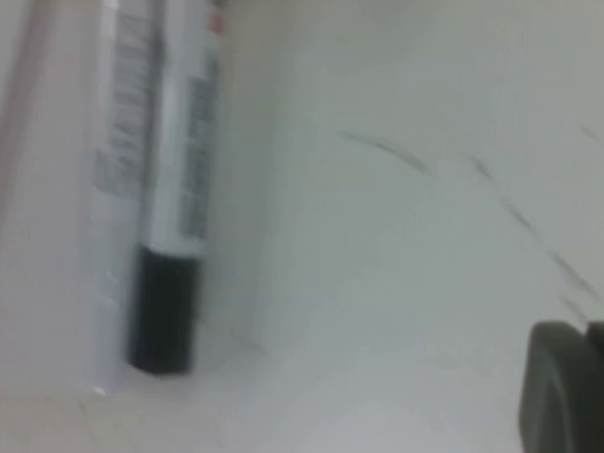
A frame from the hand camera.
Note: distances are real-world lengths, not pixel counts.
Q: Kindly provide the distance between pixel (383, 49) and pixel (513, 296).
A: 8.2 cm
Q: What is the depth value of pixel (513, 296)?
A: 22.1 cm
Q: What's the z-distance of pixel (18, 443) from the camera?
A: 21.5 cm
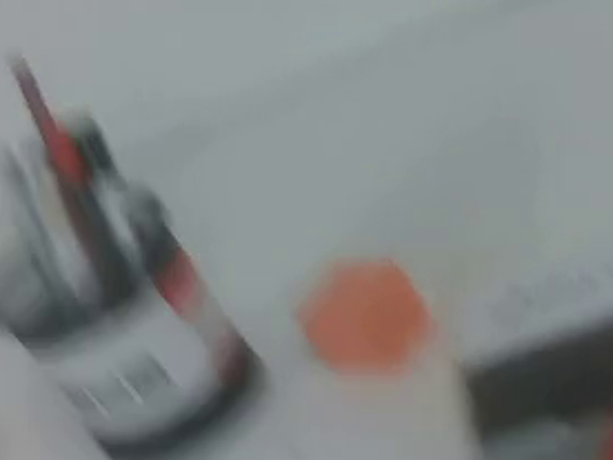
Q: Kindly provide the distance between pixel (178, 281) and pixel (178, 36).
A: 31.9 cm
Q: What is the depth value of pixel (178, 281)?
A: 56.7 cm
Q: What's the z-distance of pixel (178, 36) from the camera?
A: 85.0 cm
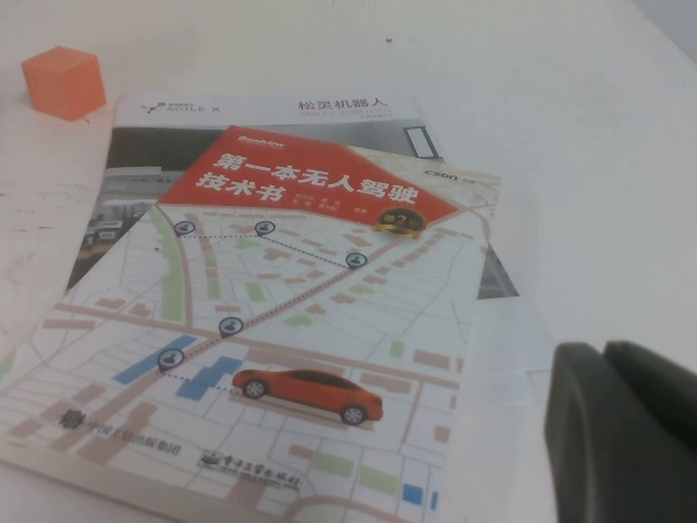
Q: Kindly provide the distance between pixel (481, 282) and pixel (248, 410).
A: 14.1 cm
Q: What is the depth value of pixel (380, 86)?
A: 52.1 cm
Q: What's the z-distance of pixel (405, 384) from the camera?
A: 27.7 cm
